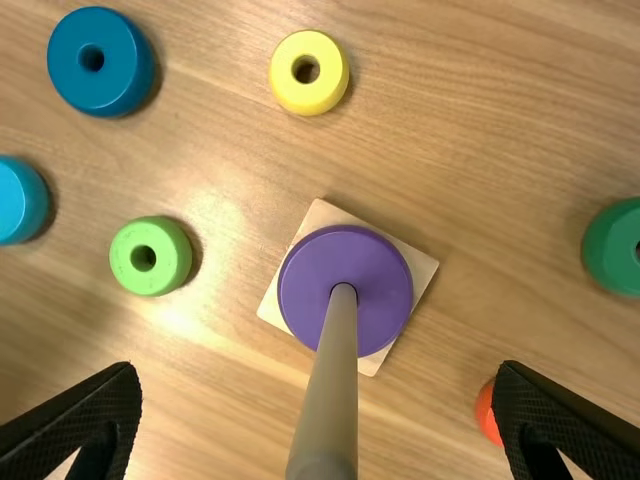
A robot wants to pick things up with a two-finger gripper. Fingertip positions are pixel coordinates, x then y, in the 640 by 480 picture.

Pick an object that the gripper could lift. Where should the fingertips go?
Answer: [[141, 202], [171, 308]]

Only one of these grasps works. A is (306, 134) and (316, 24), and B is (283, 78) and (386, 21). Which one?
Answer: A

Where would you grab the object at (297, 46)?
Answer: [[260, 102], [363, 56]]

